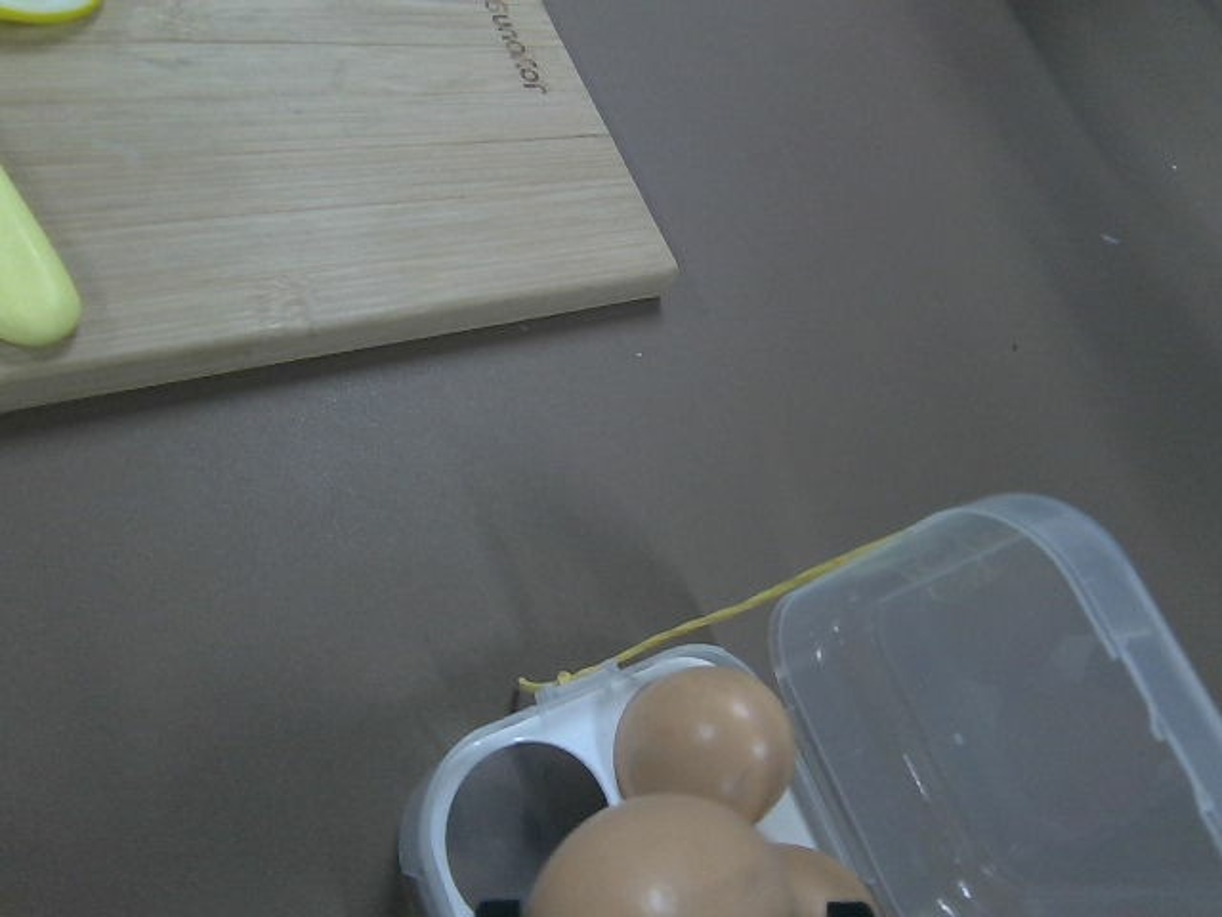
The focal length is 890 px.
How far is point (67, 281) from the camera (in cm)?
22.3
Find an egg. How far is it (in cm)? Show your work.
Location: (707, 734)
Opposite edges: (620, 720), (795, 755)
Apparent size = √((795 − 620)² + (755 − 720)²) = 178 px
Real size ≈ 4.3 cm
Depth = focal length × real size ÷ apparent size = 890 × 4.3 ÷ 178 = 21.5 cm
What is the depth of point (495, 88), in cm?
32.7
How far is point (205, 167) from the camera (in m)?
0.26
